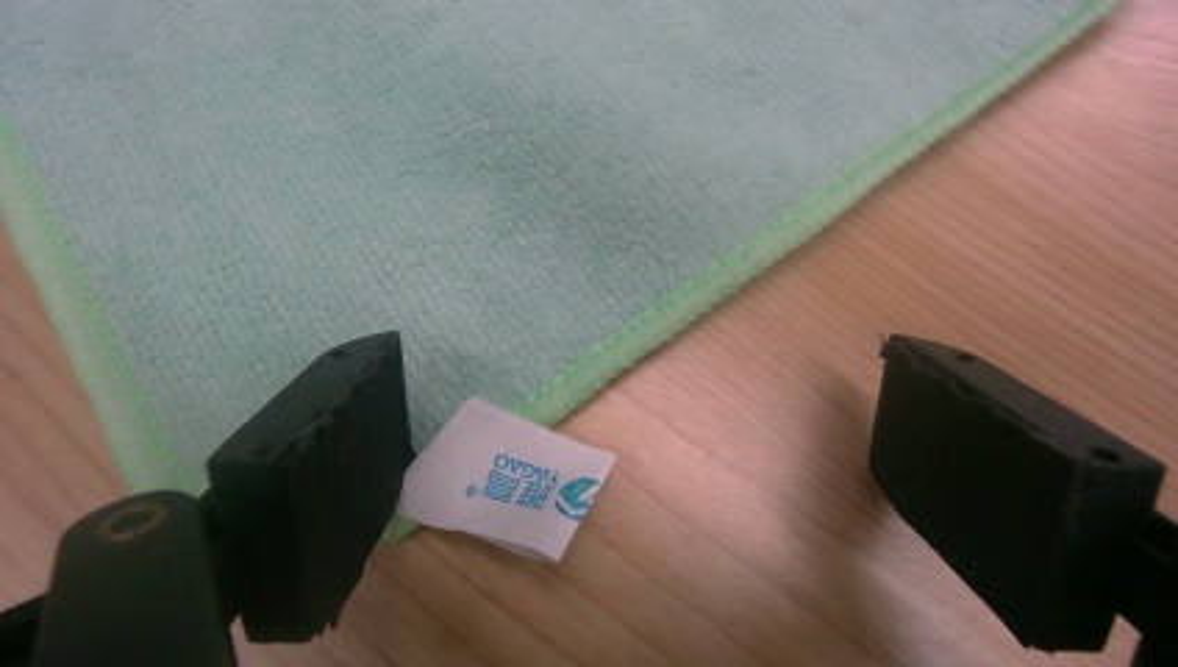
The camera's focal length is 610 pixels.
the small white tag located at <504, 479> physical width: 2.8 cm
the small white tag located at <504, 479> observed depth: 10.0 cm
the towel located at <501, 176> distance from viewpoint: 12.2 cm
